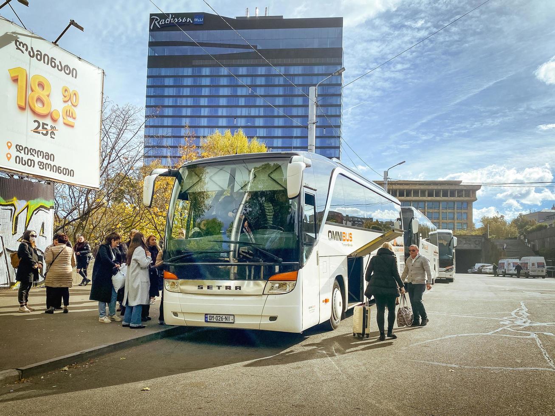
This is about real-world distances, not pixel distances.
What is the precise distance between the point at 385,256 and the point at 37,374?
5858 mm

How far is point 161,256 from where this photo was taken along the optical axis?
1035 centimetres

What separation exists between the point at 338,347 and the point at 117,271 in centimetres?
482

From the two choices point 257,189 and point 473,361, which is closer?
point 473,361

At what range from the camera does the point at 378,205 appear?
14891 mm

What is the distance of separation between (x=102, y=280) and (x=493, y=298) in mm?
14525

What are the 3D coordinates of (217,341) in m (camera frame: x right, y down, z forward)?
(-1.08, 2.41, 8.88)

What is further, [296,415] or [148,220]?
[148,220]

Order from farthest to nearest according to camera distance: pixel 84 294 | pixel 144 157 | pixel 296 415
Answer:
1. pixel 144 157
2. pixel 84 294
3. pixel 296 415

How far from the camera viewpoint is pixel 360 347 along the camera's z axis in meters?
8.13

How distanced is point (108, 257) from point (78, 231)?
10043 millimetres

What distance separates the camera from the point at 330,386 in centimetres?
564

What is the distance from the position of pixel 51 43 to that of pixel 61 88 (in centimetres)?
139

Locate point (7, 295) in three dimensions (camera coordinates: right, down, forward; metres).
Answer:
(-7.76, 2.51, 14.12)

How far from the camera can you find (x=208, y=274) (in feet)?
26.5

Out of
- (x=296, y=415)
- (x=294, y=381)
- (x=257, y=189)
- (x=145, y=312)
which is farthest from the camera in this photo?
(x=145, y=312)

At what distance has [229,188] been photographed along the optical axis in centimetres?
845

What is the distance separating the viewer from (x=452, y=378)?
6.00m

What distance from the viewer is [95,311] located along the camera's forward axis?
11594 millimetres

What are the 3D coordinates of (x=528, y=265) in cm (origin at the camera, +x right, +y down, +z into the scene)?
(2716, 627, 5322)

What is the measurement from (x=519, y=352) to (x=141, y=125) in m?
14.7

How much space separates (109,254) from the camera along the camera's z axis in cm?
988

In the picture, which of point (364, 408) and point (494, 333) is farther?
point (494, 333)
